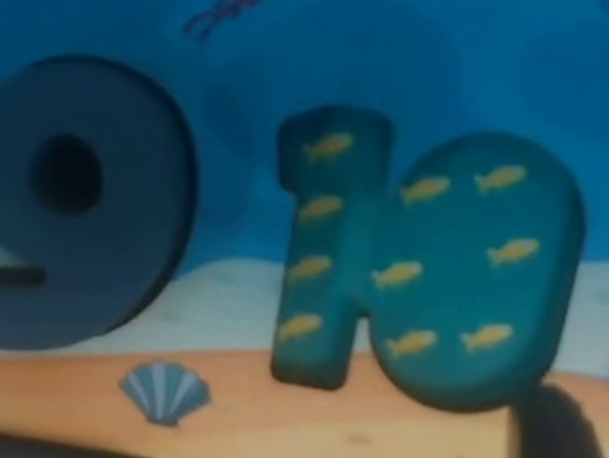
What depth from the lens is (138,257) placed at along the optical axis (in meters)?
0.149

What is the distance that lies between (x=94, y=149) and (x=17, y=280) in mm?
22

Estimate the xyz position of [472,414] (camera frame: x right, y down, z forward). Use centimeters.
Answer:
(2.3, 2.6, 15.6)

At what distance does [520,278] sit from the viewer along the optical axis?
0.151 m

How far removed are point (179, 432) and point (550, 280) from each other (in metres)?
0.057

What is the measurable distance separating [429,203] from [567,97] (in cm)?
2.3

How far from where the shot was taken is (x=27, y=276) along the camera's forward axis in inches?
6.11

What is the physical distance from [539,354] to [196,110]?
57 millimetres

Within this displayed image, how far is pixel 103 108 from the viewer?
14.6cm

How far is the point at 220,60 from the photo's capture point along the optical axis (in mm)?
148

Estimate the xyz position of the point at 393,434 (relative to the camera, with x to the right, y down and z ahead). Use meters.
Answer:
(0.013, 0.029, 0.158)

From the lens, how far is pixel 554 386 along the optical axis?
15.4 cm

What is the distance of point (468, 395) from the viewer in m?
0.156

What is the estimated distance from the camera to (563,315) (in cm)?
15.2

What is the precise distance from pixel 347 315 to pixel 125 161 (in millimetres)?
37

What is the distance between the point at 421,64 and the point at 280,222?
28mm

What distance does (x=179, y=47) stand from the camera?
14.8 centimetres

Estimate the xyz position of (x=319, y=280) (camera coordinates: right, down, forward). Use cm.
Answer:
(0.2, 0.7, 15.4)
